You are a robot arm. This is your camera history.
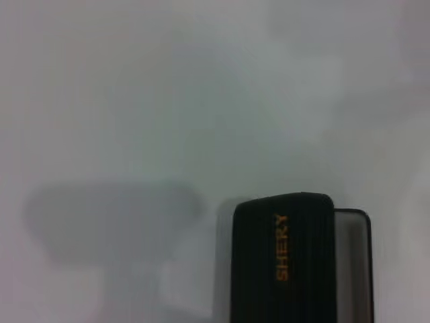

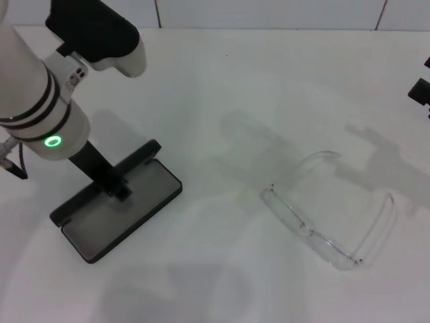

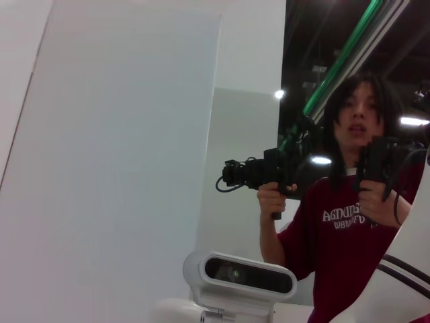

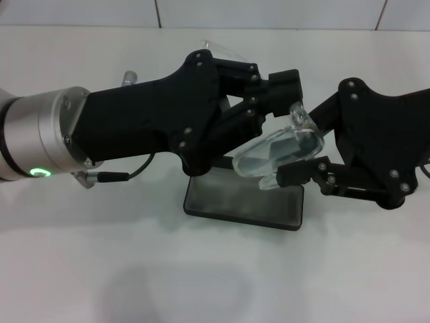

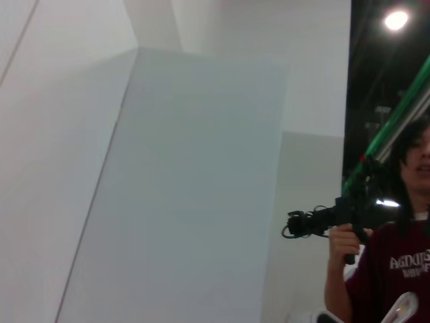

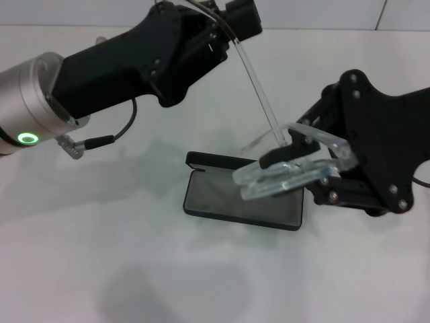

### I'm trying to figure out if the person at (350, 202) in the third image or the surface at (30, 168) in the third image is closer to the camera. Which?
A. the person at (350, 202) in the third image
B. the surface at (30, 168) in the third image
B

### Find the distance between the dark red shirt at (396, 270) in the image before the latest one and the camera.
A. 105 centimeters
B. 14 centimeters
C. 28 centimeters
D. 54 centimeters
A

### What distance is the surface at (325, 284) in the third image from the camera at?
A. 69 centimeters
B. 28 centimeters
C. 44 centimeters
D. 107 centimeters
D

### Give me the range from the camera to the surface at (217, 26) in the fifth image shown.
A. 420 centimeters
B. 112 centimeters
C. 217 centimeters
C

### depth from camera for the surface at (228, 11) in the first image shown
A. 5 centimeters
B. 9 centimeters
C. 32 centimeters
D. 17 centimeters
C

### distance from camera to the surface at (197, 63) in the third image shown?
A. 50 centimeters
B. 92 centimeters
B

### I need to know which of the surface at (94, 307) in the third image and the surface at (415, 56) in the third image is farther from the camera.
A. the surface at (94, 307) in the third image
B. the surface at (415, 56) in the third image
B

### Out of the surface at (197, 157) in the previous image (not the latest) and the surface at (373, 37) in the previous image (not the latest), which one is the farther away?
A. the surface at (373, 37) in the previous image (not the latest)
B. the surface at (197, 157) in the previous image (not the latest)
A

